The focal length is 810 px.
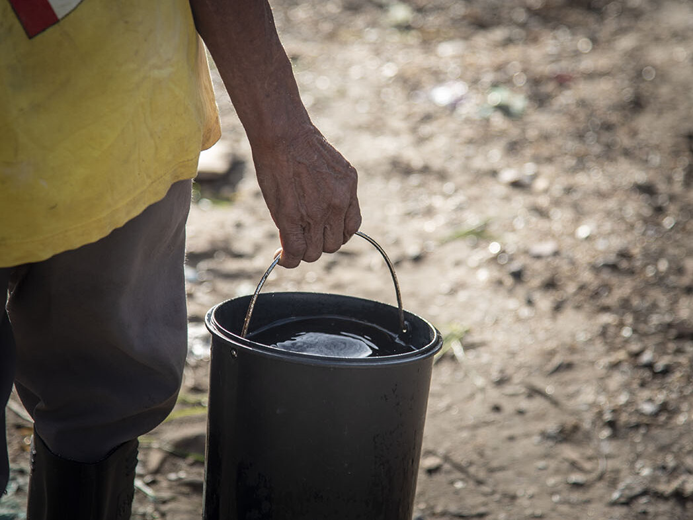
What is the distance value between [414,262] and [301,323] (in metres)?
1.75

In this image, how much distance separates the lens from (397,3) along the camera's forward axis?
6.40 meters

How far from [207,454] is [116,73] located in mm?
783

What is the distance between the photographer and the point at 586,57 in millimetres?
5236

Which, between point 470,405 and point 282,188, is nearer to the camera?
point 282,188

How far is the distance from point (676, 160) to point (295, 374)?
10.6 ft

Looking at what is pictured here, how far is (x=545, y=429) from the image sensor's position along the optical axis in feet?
8.02

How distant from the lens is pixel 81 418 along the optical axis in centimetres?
137

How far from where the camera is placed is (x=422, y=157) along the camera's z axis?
4.27m

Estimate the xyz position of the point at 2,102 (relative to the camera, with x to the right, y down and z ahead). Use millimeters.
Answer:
(-440, -202, 1038)

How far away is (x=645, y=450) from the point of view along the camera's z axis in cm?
235

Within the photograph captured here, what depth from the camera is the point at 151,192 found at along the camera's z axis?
122 cm

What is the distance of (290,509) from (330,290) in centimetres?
172

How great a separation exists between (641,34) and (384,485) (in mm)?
4890

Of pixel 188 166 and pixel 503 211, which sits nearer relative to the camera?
pixel 188 166

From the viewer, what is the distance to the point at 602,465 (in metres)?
2.30

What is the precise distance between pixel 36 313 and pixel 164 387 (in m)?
0.25

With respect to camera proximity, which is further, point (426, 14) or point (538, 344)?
point (426, 14)

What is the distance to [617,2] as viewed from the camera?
19.8ft

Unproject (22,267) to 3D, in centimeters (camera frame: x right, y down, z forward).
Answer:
(-50, 1, 125)

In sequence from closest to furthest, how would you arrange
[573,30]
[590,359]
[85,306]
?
[85,306] → [590,359] → [573,30]

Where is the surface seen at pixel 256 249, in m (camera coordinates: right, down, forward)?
(-0.38, -0.04, 3.40)

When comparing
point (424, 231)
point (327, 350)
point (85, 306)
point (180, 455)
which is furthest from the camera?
point (424, 231)
